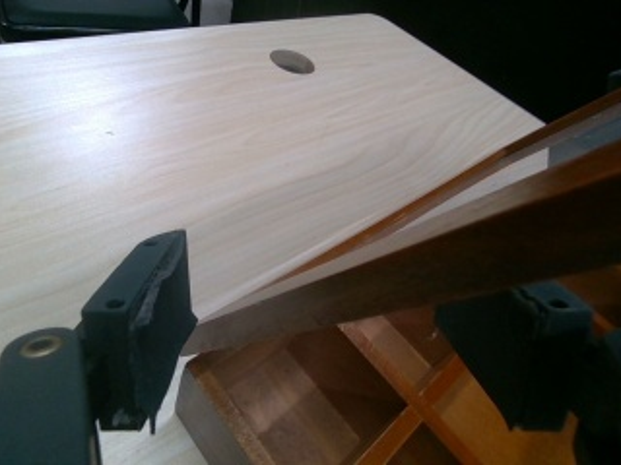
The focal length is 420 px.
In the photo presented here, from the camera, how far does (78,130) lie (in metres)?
0.280

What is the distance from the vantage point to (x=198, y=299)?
0.744 ft

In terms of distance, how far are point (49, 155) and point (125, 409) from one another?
24.5 cm

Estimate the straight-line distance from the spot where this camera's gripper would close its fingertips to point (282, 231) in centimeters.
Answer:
16.7

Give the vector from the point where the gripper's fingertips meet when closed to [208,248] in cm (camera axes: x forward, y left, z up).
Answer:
(13.8, 6.1, -0.2)

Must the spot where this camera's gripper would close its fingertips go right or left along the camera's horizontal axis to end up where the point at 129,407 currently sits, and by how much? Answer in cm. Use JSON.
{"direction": "left", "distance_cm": 3.1}

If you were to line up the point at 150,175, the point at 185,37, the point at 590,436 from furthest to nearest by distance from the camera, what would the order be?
the point at 185,37 > the point at 150,175 > the point at 590,436

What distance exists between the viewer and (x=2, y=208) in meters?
0.222

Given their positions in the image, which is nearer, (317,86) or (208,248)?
(208,248)

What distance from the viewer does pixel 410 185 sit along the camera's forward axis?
362 millimetres

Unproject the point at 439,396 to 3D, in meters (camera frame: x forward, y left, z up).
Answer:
(0.176, -0.052, -0.067)

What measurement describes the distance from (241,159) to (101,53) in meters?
0.167

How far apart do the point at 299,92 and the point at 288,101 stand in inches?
0.97

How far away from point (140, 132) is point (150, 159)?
31 millimetres

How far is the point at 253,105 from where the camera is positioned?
0.368m

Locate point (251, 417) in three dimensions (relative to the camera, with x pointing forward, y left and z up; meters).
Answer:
(0.194, 0.028, -0.087)

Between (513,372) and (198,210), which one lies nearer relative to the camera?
(513,372)

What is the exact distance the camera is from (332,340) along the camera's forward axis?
0.628 ft

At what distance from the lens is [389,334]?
253 millimetres

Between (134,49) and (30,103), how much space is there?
0.121 m

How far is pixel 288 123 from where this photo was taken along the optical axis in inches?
14.41

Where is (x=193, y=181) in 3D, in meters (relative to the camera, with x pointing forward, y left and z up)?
(0.284, 0.081, 0.035)

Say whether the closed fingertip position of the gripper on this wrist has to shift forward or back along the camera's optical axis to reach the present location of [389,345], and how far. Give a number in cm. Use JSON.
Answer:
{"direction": "forward", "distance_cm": 13.4}

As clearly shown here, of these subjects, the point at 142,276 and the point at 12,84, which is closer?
the point at 142,276

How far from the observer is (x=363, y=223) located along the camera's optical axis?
1.020 ft

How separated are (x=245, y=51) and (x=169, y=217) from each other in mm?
247

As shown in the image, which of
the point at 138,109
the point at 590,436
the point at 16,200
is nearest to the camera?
the point at 590,436
